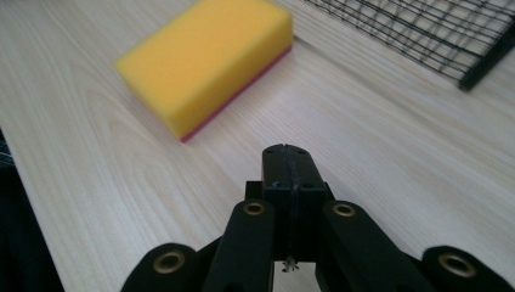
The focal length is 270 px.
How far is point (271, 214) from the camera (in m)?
0.07
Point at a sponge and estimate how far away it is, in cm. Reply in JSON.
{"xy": [193, 65], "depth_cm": 16.3}
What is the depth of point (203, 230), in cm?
14.7
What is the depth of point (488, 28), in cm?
18.1
